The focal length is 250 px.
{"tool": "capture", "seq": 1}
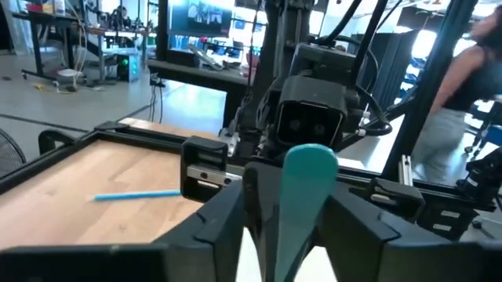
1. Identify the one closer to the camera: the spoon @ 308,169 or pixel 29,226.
Closer: the spoon @ 308,169
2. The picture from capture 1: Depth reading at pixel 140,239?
Maybe 0.358m.
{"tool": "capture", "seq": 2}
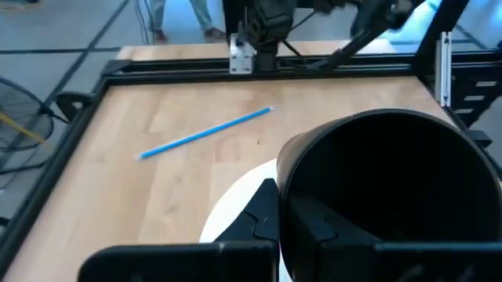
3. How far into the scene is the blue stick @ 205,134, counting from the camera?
Its depth is about 0.476m.
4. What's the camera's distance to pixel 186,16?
Maybe 2.707m.
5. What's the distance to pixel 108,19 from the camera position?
I'd estimate 2.789m.
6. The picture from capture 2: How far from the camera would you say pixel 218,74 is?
I'd estimate 0.581m.
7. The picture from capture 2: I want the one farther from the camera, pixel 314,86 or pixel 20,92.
The more distant is pixel 20,92.
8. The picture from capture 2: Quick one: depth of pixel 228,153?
About 0.447m from the camera.
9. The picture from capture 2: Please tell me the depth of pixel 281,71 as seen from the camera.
Somewhere near 0.586m.
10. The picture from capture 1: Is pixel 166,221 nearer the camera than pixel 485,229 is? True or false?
True.
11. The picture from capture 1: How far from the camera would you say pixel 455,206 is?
It's roughly 0.626m from the lens.
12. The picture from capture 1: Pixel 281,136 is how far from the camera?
It's 0.203m away.
